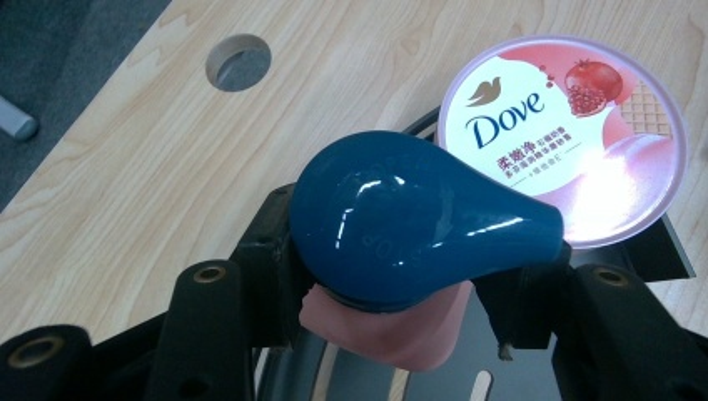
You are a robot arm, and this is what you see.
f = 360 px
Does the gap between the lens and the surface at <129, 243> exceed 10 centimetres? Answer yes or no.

yes

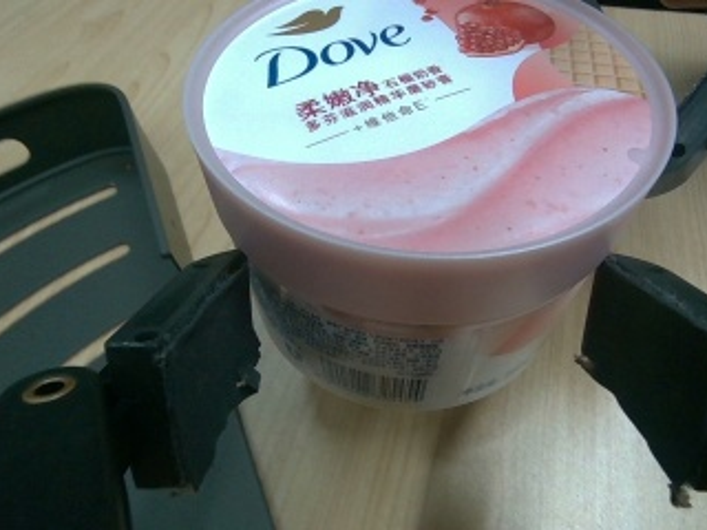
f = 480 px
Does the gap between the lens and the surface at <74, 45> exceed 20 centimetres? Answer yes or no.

yes

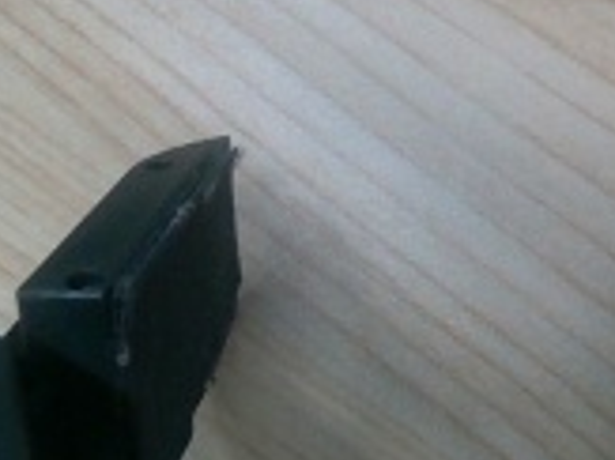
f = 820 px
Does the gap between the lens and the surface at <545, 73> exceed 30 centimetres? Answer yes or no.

no

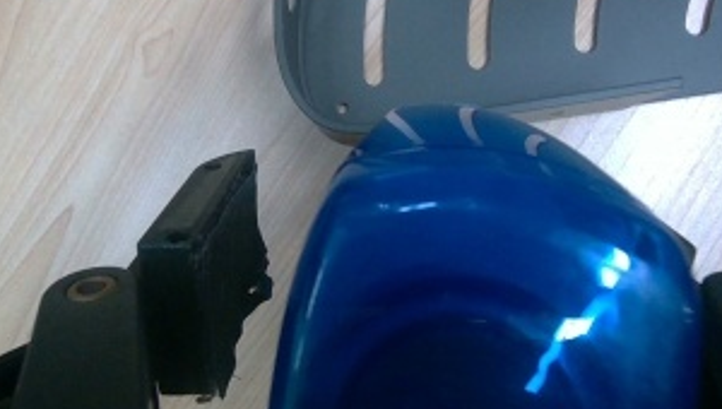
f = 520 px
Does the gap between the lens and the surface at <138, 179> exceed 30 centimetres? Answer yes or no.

no

